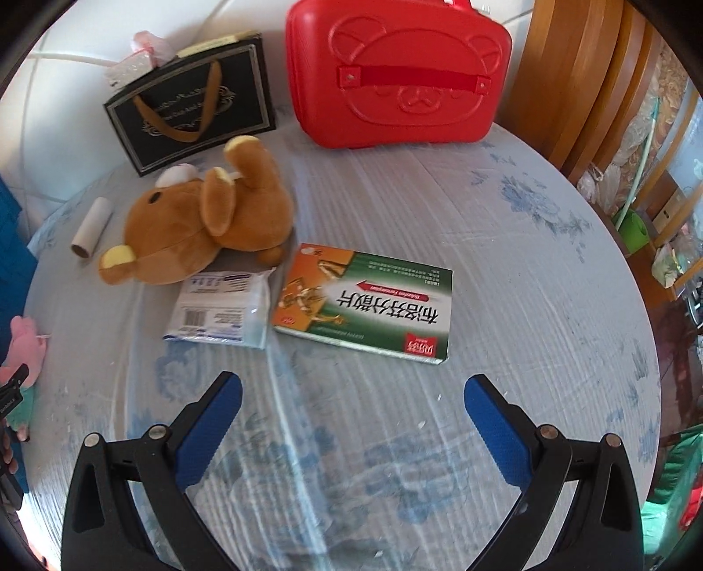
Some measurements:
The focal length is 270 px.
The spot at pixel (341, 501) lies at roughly 147 mm from the camera.
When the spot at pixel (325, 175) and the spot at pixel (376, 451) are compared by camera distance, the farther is the spot at pixel (325, 175).
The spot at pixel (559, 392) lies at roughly 175 mm from the camera.
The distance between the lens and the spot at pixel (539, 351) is 193 mm.
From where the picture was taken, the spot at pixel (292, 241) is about 247 mm away.
